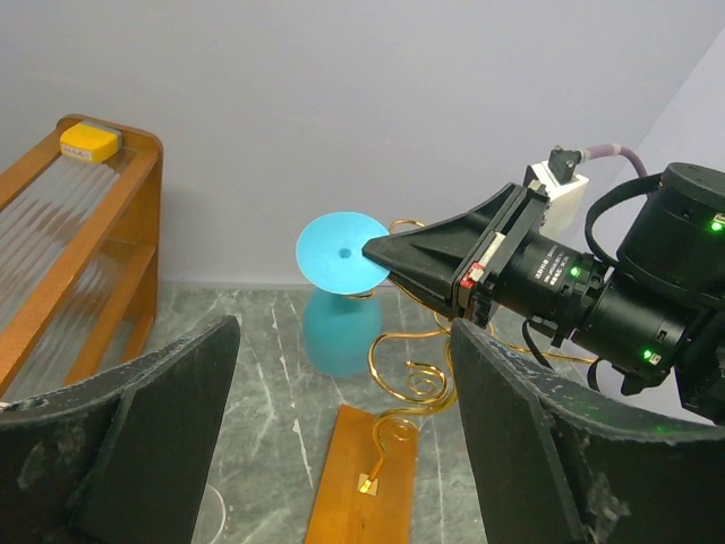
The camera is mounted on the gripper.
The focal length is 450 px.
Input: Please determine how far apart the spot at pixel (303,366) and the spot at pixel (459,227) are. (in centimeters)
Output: Roughly 45.1cm
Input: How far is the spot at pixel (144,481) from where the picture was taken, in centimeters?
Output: Roughly 8.9cm
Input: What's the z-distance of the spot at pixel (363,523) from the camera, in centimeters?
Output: Roughly 52.4cm
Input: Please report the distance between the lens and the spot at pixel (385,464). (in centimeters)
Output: Roughly 59.2cm
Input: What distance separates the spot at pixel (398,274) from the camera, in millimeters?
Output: Roughly 325mm
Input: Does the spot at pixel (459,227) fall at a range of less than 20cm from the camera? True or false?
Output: False
